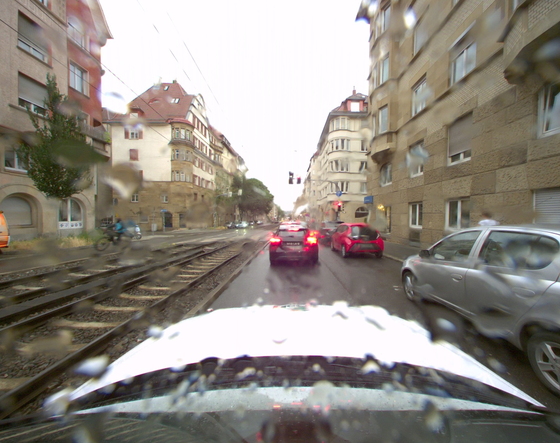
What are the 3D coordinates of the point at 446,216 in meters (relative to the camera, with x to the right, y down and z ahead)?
(7.29, -0.21, 9.42)

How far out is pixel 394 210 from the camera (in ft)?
45.9

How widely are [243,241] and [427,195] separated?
12.3 metres

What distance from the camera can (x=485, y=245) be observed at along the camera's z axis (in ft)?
8.97

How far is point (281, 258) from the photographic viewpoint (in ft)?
25.2

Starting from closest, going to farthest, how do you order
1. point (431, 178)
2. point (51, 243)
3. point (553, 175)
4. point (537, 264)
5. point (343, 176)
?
point (537, 264), point (553, 175), point (431, 178), point (51, 243), point (343, 176)

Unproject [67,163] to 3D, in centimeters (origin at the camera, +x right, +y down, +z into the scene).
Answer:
(-1173, -317, 1268)

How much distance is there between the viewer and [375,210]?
56.3 feet

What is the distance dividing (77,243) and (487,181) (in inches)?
755

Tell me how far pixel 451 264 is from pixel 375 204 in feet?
49.6

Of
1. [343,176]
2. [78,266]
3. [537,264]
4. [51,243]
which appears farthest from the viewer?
[343,176]

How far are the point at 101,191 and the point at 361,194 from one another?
4182 centimetres

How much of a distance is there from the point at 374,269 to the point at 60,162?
16.1 m

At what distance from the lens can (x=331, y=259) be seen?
8.80 m

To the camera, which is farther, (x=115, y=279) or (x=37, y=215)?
(x=37, y=215)

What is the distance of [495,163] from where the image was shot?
6.99 meters

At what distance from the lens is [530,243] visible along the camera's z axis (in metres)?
2.24

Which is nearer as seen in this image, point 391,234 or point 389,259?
point 389,259

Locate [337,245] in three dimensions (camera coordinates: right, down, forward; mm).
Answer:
(2719, 1126, 10356)

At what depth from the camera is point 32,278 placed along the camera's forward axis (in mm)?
6153

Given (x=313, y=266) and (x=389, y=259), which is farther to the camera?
(x=389, y=259)

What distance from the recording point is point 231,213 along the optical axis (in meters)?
62.2

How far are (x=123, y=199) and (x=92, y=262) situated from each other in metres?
32.3
